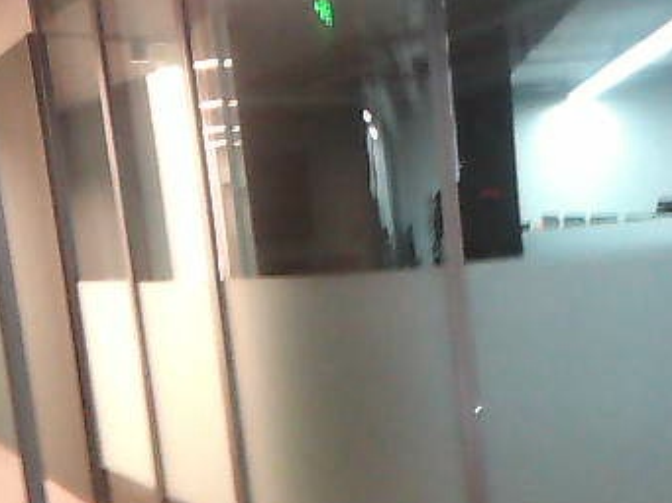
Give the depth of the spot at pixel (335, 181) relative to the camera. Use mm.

2871 mm

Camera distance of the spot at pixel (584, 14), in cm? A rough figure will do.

264 cm

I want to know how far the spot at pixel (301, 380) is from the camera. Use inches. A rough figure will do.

113 in

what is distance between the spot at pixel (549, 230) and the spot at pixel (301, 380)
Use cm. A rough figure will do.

92 cm

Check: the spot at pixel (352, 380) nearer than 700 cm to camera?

Yes

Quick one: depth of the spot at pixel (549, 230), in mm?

2679 mm

